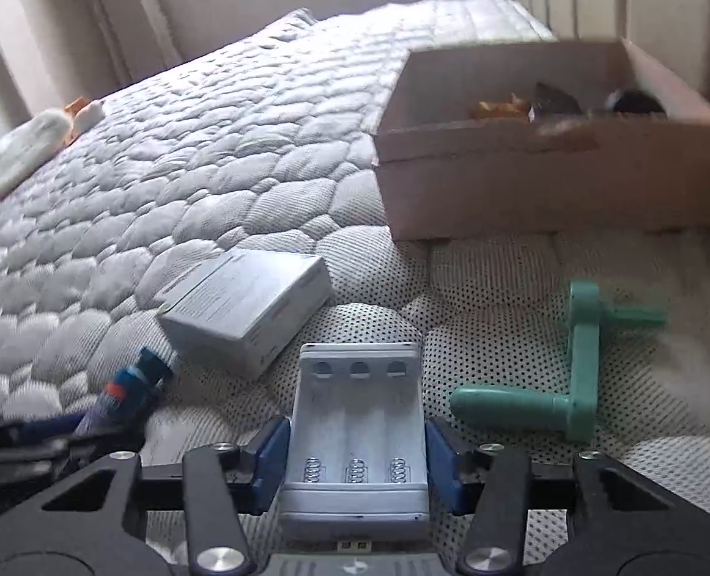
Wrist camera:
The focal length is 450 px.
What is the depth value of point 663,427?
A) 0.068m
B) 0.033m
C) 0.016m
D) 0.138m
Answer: D
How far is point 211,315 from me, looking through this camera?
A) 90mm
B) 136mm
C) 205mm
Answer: C
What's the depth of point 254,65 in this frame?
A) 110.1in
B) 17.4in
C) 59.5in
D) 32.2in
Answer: D
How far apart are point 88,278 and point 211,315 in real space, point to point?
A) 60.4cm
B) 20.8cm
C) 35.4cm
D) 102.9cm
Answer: B
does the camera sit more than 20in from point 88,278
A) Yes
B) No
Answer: B
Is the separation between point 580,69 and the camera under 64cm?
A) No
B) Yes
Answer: B
